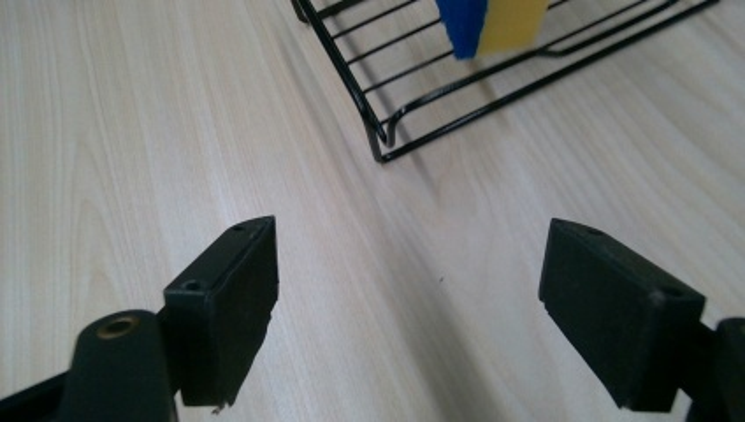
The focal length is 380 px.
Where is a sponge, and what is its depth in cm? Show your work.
Position in the image: (489, 25)
Opposite edges: (447, 29), (538, 29)
Span in the image = 538 - 447 = 91 px
True span ≈ 3.7 cm
Distance from the camera = focal length * true span / span in the image = 380 * 3.7 / 91 = 15.5 cm
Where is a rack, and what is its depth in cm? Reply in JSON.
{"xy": [591, 27], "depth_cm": 20.3}
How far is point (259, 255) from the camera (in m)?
0.084
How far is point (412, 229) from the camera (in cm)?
17.7
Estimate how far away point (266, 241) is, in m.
0.089
